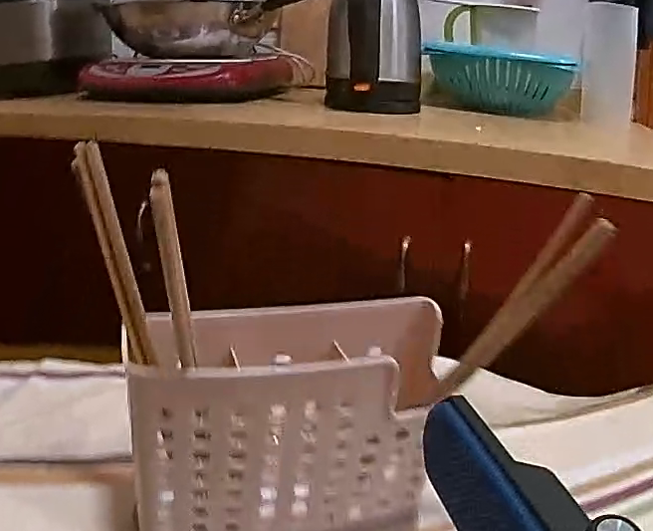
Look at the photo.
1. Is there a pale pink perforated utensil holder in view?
yes
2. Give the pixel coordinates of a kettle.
[373, 40]
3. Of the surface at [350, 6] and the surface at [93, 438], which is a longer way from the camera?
the surface at [350, 6]
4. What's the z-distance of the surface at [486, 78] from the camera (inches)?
about 36.9 inches
